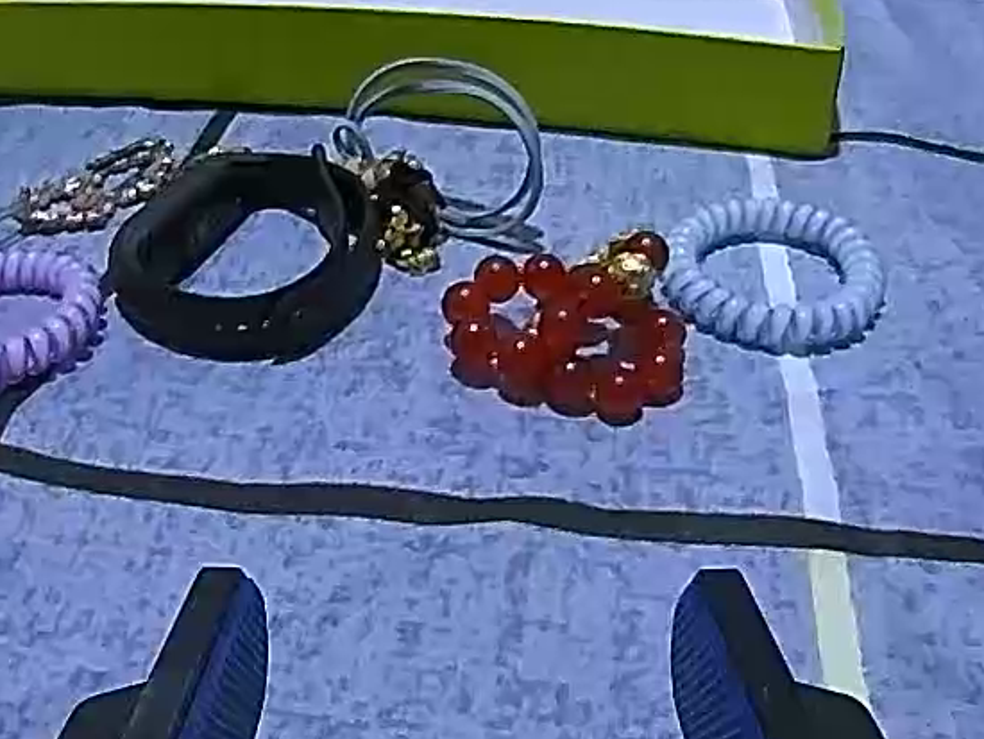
Someone sees this photo directly on a screen. Which half, left or right, should they look at to find the black looped wristband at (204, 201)?
Left.
Starting at the middle of the photo, does the path to the black looped wristband head away from or towards the right border?
Away from.
